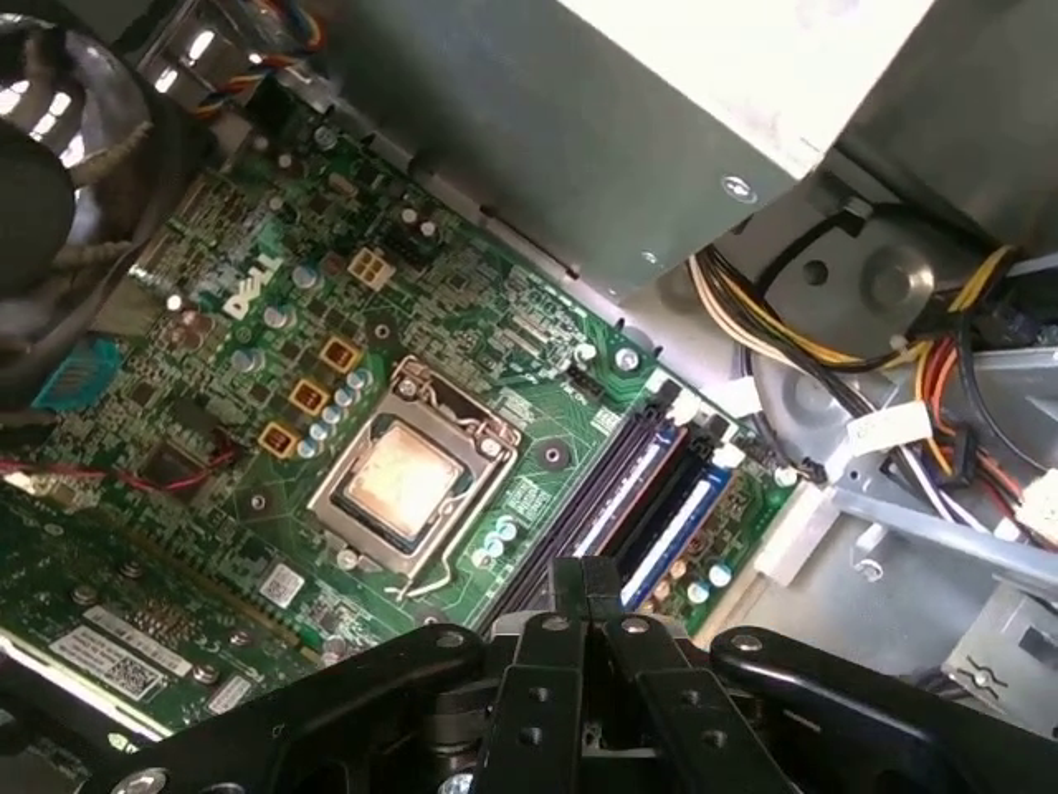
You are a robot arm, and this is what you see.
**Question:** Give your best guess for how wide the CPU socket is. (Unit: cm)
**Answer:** 5.0 centimeters

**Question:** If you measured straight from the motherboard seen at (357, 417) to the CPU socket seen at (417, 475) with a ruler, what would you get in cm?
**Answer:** 2.9 centimeters

